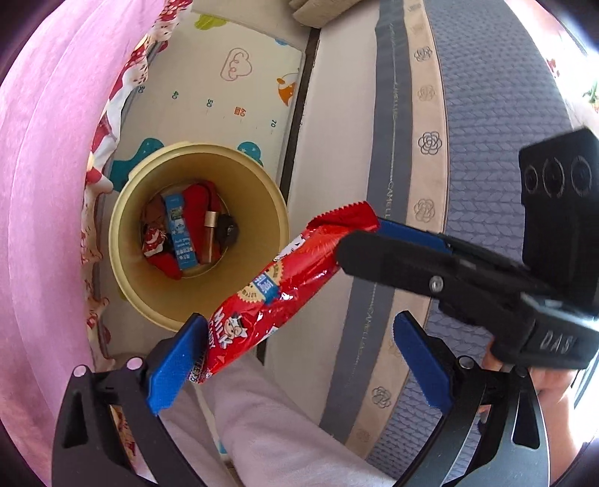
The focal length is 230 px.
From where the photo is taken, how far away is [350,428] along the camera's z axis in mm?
325

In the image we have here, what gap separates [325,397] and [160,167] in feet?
1.807

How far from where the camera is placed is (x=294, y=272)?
0.099 m

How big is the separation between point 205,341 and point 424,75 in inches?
17.49

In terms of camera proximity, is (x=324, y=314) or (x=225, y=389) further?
(x=324, y=314)

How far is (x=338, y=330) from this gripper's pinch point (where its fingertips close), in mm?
345

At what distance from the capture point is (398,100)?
305mm

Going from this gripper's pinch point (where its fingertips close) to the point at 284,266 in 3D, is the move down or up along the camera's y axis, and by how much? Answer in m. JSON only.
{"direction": "up", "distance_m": 0.028}

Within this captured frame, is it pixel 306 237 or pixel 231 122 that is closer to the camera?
pixel 306 237

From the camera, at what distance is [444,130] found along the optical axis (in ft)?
0.802

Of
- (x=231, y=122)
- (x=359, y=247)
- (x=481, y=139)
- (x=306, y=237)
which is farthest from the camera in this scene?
(x=231, y=122)

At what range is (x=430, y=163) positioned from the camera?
268mm

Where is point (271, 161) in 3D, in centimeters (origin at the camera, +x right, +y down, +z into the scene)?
(-8.6, -25.8, 62.8)

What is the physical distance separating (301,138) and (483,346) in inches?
25.08

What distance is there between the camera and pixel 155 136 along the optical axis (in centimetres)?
43.3

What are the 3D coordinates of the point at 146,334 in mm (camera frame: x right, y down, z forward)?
(-411, 223, 484)

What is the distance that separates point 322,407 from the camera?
0.447 metres

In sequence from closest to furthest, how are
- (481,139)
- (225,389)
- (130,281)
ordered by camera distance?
1. (481,139)
2. (130,281)
3. (225,389)

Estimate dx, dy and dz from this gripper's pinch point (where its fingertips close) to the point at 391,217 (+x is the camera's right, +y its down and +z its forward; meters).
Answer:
(0.136, -0.085, 0.194)

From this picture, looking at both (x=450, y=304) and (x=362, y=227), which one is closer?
(x=450, y=304)

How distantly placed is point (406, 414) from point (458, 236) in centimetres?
26.1

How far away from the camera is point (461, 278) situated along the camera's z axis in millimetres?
63

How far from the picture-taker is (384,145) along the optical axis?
0.334 metres

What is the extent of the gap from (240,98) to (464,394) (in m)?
0.717

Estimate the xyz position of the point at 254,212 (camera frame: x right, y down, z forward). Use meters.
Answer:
(-0.092, -0.076, 0.444)

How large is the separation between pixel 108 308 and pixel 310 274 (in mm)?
599

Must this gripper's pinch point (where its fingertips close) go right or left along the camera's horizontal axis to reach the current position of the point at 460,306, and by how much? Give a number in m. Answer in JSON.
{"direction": "right", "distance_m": 0.054}
